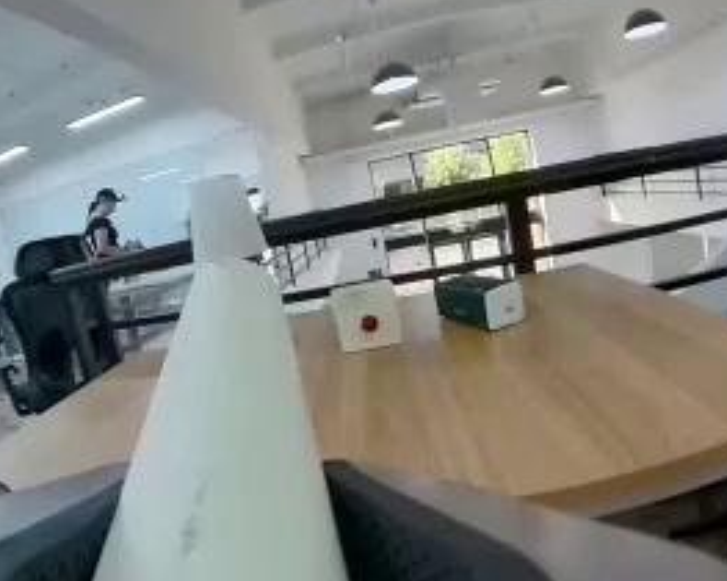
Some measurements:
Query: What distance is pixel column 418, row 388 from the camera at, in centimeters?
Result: Around 60.8 cm
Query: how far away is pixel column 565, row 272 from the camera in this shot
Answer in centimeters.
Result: Around 106.2 cm
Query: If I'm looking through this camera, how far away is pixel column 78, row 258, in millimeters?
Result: Around 1534 mm
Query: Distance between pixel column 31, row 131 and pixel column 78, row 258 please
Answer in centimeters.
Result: Around 515.6 cm
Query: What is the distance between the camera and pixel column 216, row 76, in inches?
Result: Around 123.9 in
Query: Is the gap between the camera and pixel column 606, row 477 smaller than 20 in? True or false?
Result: True
